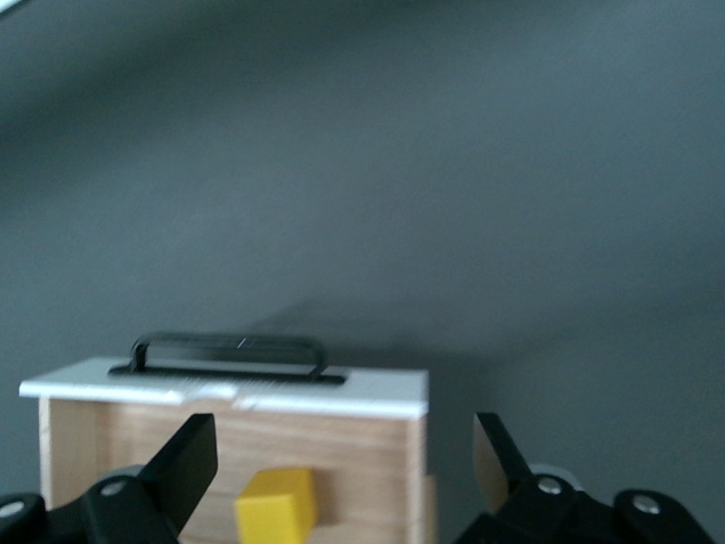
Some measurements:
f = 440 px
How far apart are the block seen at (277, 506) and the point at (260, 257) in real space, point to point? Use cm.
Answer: 25.3 cm
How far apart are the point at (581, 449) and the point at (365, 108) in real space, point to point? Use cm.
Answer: 43.7 cm
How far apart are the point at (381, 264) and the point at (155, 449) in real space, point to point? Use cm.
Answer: 28.4 cm
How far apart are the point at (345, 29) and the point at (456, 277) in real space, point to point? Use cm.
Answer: 28.2 cm
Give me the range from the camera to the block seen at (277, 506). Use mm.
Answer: That's 347 mm.
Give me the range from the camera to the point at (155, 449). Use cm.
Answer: That's 40.9 cm.
